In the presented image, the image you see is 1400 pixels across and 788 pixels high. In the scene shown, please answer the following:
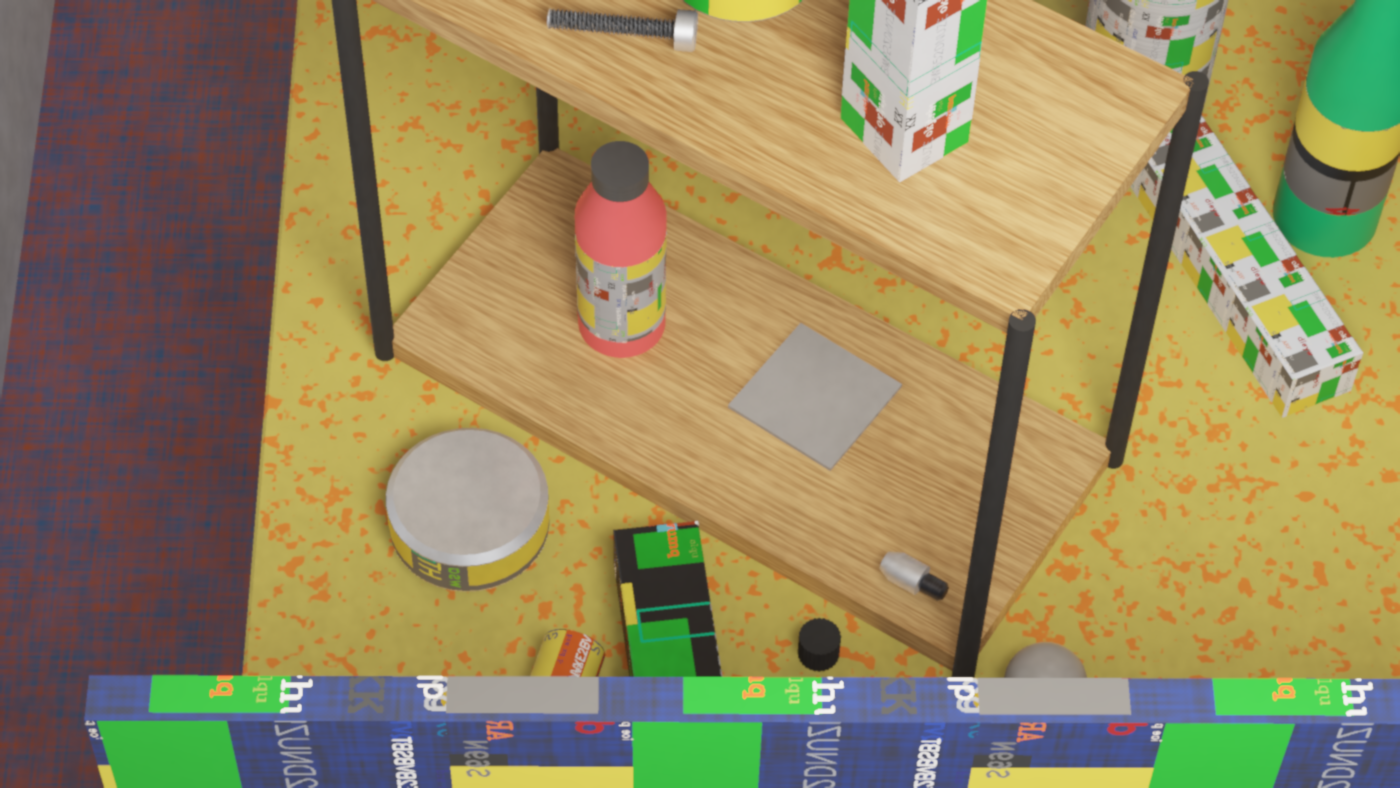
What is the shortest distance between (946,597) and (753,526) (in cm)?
10.9

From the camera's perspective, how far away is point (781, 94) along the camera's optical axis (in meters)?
1.507

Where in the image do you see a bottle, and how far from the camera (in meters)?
[620,254], 1.719 meters

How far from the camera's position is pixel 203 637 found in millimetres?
2527

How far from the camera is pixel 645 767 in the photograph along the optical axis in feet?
4.356

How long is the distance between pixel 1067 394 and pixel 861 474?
132mm

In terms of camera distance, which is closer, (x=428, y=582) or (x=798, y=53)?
(x=798, y=53)

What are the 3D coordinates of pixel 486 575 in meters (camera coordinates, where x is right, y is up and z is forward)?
(-0.111, -0.095, 1.719)

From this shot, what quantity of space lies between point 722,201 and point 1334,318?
1.147 ft

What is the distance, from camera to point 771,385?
178.7cm

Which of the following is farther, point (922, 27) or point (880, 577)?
point (880, 577)

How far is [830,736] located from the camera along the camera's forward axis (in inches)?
51.42

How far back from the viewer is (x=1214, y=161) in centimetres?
185.0

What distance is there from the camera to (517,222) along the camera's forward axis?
1849 mm

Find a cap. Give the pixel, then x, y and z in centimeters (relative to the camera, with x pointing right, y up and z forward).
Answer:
(819, 644), at (6.2, -12.9, 170.0)

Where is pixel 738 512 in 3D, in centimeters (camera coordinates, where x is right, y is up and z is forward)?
(2.0, -6.3, 174.6)

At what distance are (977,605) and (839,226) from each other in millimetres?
257

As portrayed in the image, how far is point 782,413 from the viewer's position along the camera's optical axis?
1777mm

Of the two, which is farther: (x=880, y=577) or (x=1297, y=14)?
(x=1297, y=14)
